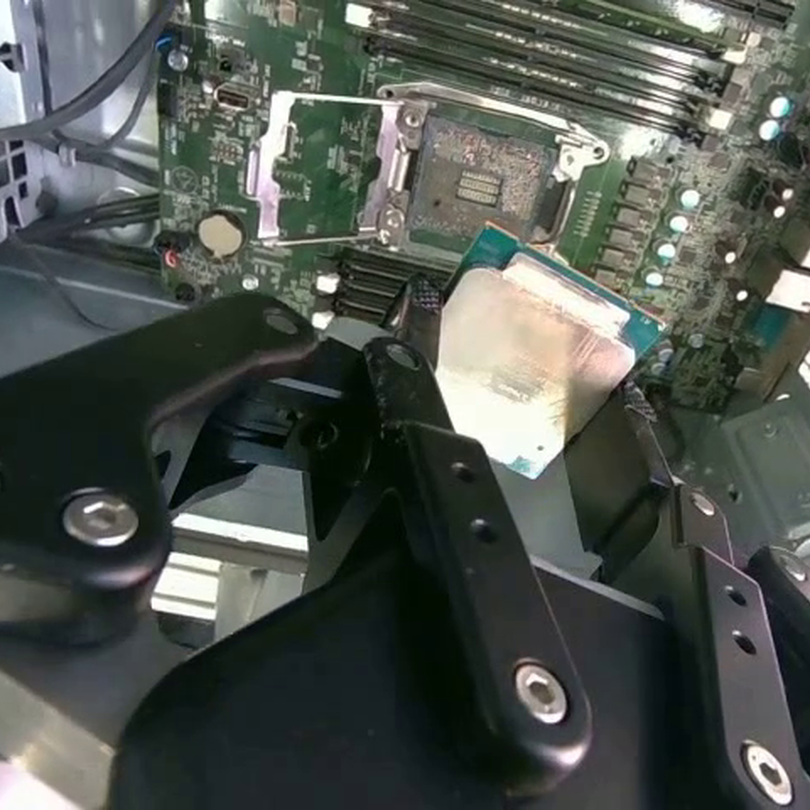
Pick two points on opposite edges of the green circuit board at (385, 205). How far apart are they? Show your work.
Actual span ≈ 29.0 cm
Endpoints: (162, 205), (793, 205)
Span in pixels = 793 − 162 = 631 px
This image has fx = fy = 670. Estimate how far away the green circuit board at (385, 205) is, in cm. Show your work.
Depth = focal length × actual span ÷ span in pixels = 670 × 29.0 ÷ 631 = 30.8 cm
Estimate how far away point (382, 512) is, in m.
0.090
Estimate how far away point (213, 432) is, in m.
0.100
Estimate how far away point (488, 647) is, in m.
0.063
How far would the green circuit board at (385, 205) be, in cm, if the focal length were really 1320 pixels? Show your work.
Depth = focal length × actual span ÷ span in pixels = 1320 × 29.0 ÷ 631 = 60.7 cm
